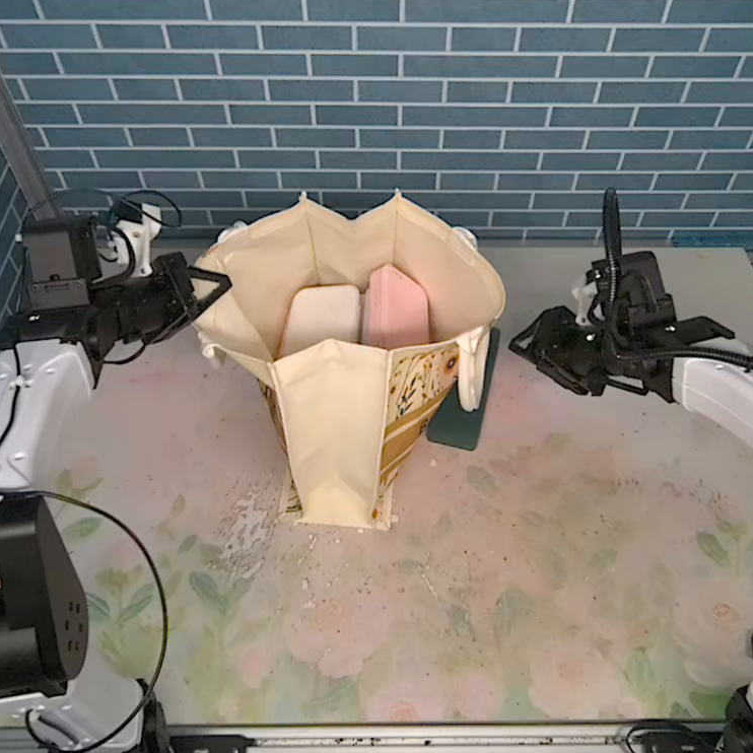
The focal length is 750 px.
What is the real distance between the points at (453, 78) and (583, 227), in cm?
36.9
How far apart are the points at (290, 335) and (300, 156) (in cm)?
30.9
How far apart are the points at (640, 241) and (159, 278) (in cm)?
83.9
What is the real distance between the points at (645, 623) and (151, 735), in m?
0.540
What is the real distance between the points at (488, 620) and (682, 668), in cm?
21.7
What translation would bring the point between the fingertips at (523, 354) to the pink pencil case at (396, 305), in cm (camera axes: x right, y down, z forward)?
-15.8, -6.1, -0.3
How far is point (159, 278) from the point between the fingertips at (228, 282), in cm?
10.5
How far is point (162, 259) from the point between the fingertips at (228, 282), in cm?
11.1
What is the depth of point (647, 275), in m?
0.734
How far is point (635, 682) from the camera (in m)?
0.816
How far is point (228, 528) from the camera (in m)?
0.925
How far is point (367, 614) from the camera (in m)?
0.862
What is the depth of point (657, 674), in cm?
82.0
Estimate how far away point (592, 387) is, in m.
0.853
